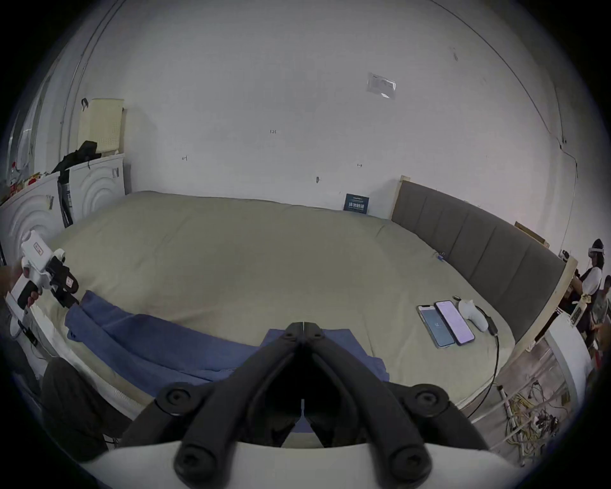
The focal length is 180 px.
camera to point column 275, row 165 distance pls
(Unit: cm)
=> Maybe 109.7 centimeters.
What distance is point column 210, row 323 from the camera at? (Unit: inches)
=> 11.6 inches or so.
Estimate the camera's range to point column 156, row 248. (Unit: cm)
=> The depth is 45.4 centimeters.
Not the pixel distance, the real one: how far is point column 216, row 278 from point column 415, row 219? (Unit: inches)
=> 40.1 inches or so.
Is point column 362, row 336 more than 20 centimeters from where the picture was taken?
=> yes
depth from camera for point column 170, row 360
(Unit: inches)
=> It's roughly 7.1 inches from the lens.
